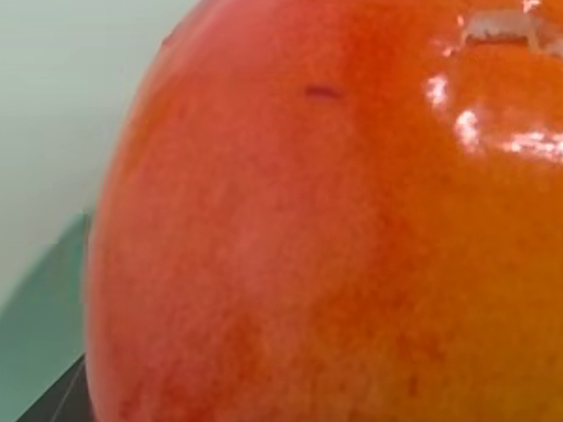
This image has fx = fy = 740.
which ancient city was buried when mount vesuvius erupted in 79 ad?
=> pompeii
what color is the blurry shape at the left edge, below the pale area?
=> it's a soft, pale green.
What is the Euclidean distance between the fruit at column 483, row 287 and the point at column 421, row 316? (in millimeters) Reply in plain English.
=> In the real scene, the fruit at column 483, row 287 and the point at column 421, row 316 are separated by 5 mm, point to point.
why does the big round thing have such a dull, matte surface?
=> it's actually shiny, with bright reflections near the top right.
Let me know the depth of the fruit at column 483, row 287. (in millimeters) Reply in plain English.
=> The fruit at column 483, row 287 lies at roughly 50 mm from the camera.
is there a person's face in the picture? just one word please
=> no
